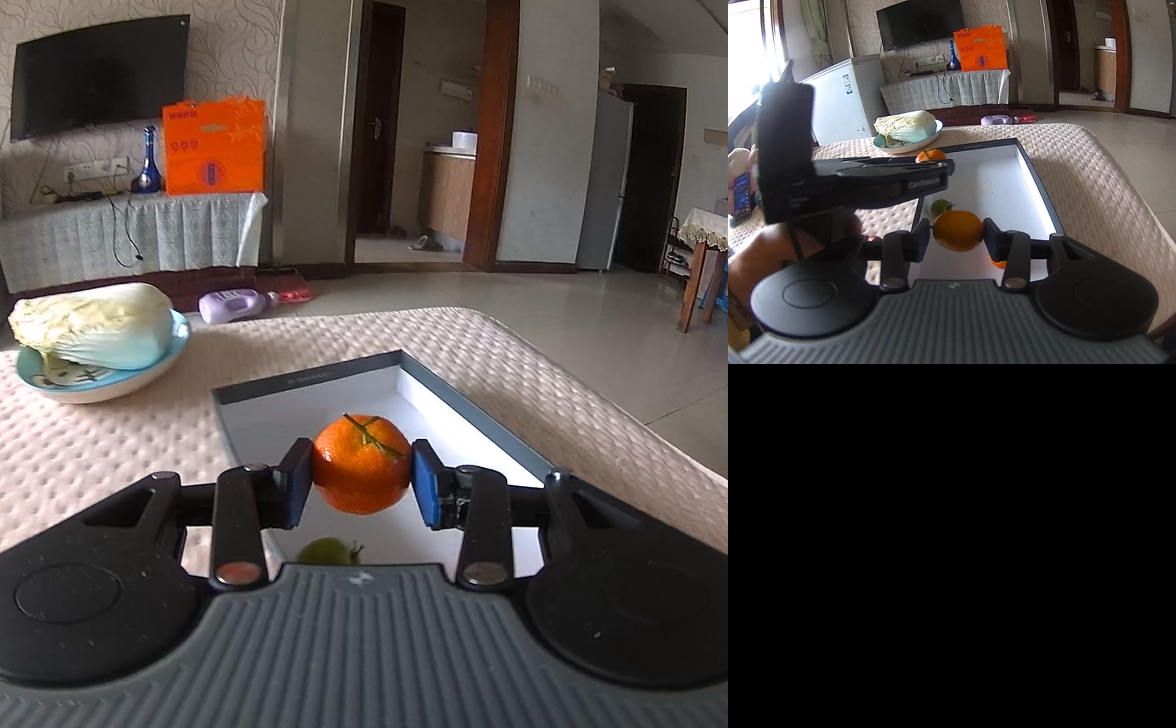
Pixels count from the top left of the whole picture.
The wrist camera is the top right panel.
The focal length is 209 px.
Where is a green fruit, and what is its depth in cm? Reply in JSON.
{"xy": [940, 206], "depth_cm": 29.5}
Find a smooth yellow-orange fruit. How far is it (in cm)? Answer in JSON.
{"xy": [958, 230], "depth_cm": 12.2}
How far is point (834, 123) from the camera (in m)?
1.914
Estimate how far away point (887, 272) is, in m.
0.061
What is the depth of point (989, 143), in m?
0.415
